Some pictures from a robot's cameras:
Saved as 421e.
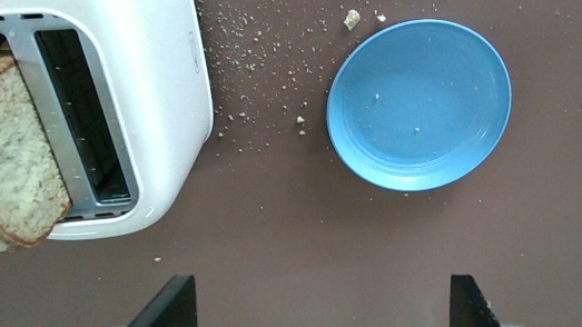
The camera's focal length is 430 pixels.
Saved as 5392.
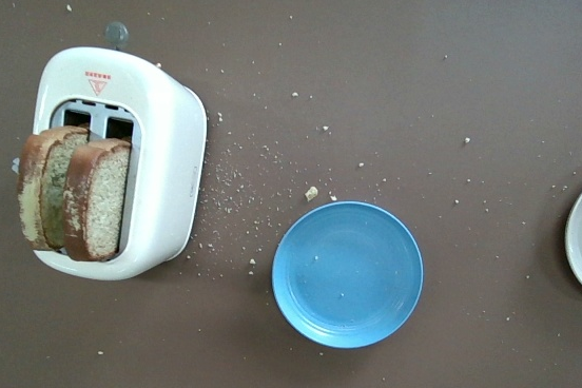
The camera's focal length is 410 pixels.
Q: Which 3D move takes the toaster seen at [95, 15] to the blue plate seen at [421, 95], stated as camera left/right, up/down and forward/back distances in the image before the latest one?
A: 22.7 centimeters right / 3.4 centimeters down / 21.4 centimeters forward
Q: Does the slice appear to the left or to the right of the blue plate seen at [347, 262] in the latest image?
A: left
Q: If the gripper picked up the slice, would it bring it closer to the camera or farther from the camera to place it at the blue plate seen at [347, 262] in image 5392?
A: farther
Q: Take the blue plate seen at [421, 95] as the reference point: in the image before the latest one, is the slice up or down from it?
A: down
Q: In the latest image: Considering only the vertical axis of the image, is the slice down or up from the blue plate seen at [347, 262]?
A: up
